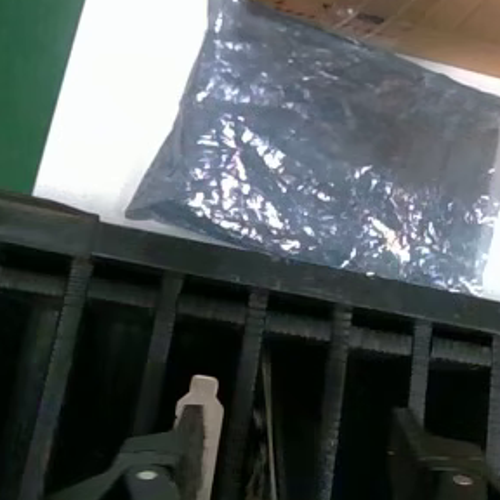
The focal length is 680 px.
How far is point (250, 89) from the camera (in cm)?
44.0
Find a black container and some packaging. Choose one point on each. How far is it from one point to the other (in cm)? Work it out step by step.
Black container: pixel (33, 334), depth ≈ 37.5 cm
Packaging: pixel (318, 150), depth ≈ 43.9 cm
Gap across the image ≈ 19.3 cm
Depth gap = 43.9 − 37.5 = 6.4 cm
Total distance = √(gap across the image² + depth gap²) = √(19.3² + 6.4²) = 20.3 cm
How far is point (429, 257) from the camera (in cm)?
43.4
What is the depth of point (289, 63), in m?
0.454
